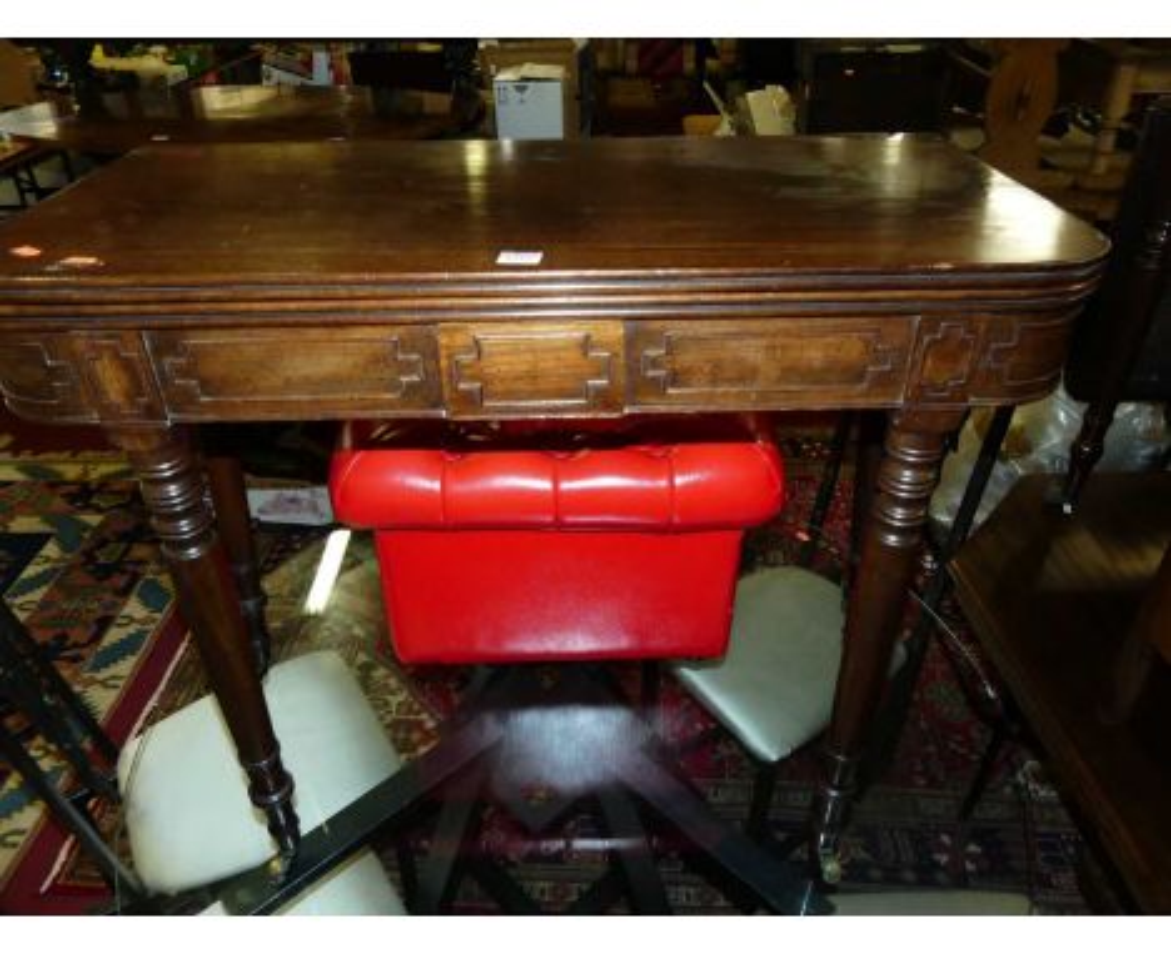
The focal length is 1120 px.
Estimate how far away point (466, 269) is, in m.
0.974
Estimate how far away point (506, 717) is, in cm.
143.9
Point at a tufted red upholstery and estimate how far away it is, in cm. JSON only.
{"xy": [561, 534], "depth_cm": 122.6}
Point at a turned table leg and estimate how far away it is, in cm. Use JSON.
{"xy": [876, 606], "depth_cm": 113.2}
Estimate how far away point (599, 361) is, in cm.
101.3
